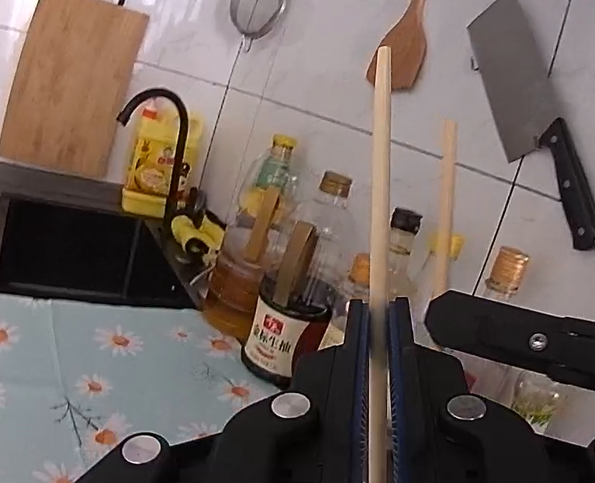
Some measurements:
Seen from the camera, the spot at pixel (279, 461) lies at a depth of 7.5 cm.
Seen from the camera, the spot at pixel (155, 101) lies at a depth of 98.3 cm.
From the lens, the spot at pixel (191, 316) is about 67.0 cm away.
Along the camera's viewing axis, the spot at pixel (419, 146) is 56.2 cm out.
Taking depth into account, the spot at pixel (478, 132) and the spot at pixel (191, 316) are 45.3 cm apart.
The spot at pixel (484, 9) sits 48.5 cm from the camera.
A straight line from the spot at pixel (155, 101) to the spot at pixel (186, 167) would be 16.2 cm long.
